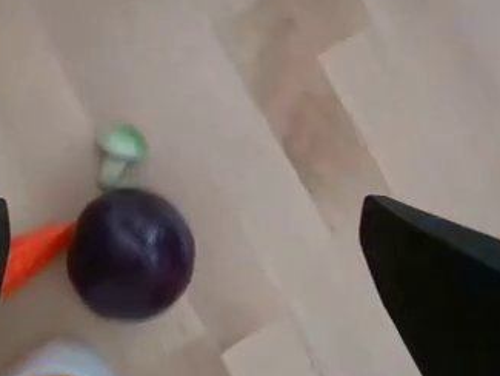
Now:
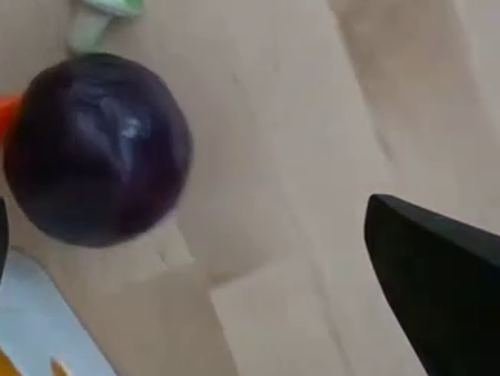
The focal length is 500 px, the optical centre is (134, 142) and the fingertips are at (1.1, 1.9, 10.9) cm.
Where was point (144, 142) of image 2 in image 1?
[163, 242]
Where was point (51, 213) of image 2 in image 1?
[102, 299]
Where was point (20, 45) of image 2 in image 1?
[66, 185]
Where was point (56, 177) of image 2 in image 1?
[104, 273]
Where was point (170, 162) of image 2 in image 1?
[180, 256]
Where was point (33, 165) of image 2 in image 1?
[88, 267]
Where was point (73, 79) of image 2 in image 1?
[111, 205]
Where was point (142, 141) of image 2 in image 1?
[161, 241]
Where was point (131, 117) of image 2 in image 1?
[152, 226]
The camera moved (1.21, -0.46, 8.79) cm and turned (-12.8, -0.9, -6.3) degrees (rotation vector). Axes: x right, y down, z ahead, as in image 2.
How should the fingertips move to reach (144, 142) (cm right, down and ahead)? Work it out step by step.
In image 1: (163, 242)
Lens distortion: small, but the shift is too small to rely on once the turn is undone
Depth by eye: about 15.6 cm
Right of the camera = (x - centre x) * depth / focal length = (144 - 134) * 15.6 / 500 = 0.3 cm
Down from the camera = (y - centre y) * depth / focal length = (142 - 142) * 15.6 / 500 = 0.0 cm
From the fingertips = (right, down, depth) - fingertips = (0.3, 0.0, 15.6) - (1.1, 1.9, 10.9) = (-0.8, -1.9, 4.7) cm
Between the fingers? no
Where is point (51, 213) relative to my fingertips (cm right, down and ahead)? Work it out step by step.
In image 1: (102, 299)
Lens distortion: small
With the camera's turn undone = (102, 299) rotated by (12.8, 0.9, 6.3) degrees = (101, 179)
Shift in x = 101 - 51 = 50 px
Pixels from centre = 101 - 134 = -33 px
Depth = (focal length * move right - pixels from centre * move ahead) / shift = (500 * 1.21 - (-33) * 8.79) / 50 = (605 - (-290.07)) / 50 = 895.07 / 50 = 17.9 cm
Right of the camera = (x - centre x) * depth / focal length = (51 - 134) * 17.9 / 500 = -3.0 cm
Down from the camera = (y - centre y) * depth / focal length = (213 - 142) * 17.9 / 500 = 2.5 cm
From the fingertips = (right, down, depth) - fingertips = (-3.0, 2.5, 17.9) - (1.1, 1.9, 10.9) = (-4.1, 0.6, 7.0) cm
Between the fingers? no
